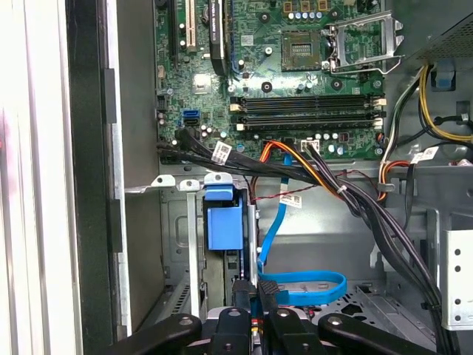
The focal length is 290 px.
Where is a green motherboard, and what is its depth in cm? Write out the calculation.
Pixel: (276, 48)
Opposite edges: (156, 79), (382, 79)
Apparent size = 382 - 156 = 226 px
Real size: about 24.6 cm
Distance from the camera = focal length * real size / apparent size = 290 * 24.6 / 226 = 31.6 cm
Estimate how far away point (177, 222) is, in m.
0.34
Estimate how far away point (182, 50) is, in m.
0.32
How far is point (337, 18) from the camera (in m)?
0.31
